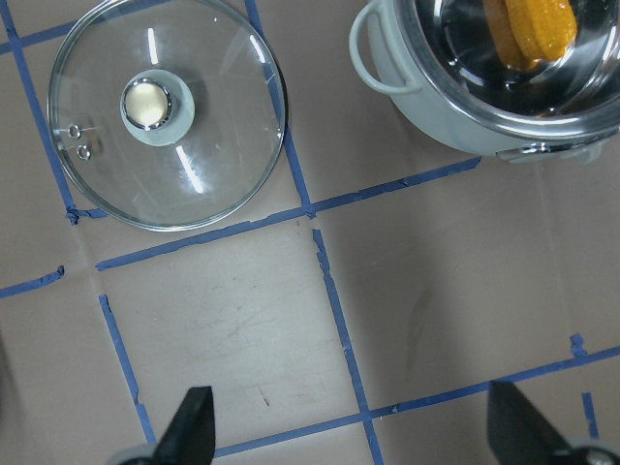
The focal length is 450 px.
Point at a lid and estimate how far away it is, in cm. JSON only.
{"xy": [212, 145], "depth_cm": 45.9}
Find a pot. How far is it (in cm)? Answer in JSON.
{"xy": [407, 87], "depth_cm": 33.6}
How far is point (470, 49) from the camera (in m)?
0.401
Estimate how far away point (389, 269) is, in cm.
47.4
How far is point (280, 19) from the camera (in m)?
0.441
